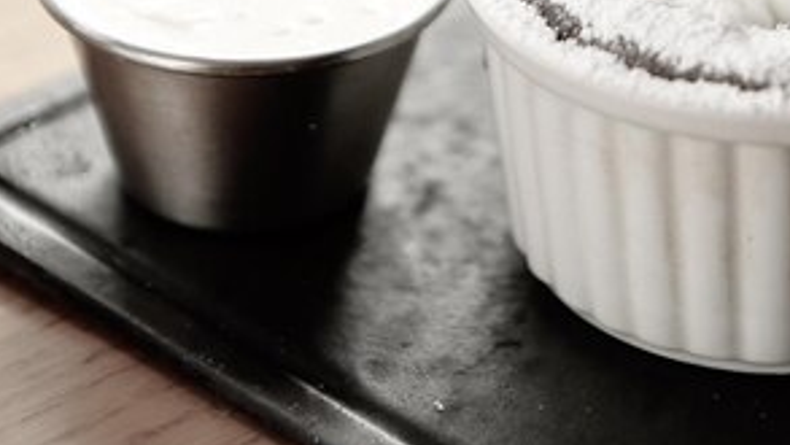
How far is the spot at pixel (540, 179) from where the picture was taken? [centimetres] about 50.9 cm
the stainless steel cup further than 40 cm from cam
Answer yes or no. yes
What is the range offset of the spot at pixel (454, 106) behind the spot at pixel (594, 14)? [centimetres] about 7.9 cm
